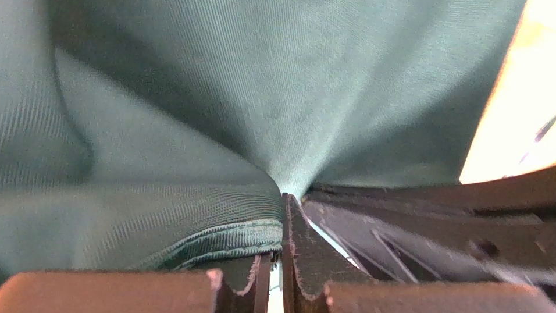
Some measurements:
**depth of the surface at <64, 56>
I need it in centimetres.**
10.2 cm

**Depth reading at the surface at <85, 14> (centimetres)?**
9.8 cm

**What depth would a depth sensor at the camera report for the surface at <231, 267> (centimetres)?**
7.7 cm

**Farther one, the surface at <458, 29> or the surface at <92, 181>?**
the surface at <458, 29>

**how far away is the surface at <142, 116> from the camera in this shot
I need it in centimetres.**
12.1 cm

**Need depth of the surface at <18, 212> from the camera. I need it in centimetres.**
10.5 cm

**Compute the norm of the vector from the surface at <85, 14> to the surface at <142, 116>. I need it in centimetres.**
3.4 cm

